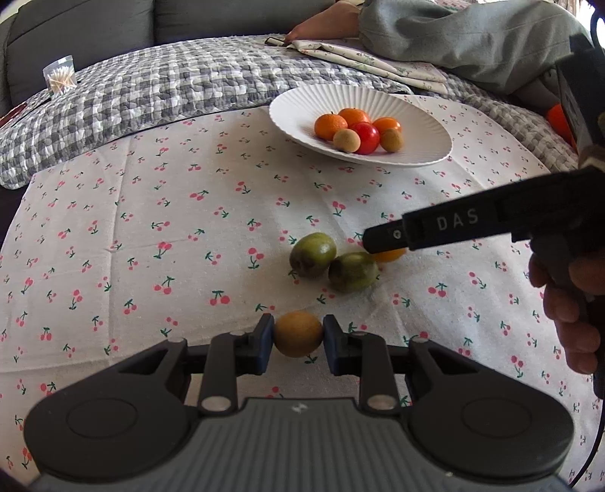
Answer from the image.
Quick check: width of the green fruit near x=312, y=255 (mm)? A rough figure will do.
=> 34 millimeters
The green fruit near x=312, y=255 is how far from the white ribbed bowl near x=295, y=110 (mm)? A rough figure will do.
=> 216 millimeters
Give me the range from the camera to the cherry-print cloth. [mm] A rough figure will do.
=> 221 millimeters
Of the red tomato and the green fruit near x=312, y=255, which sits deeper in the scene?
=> the red tomato
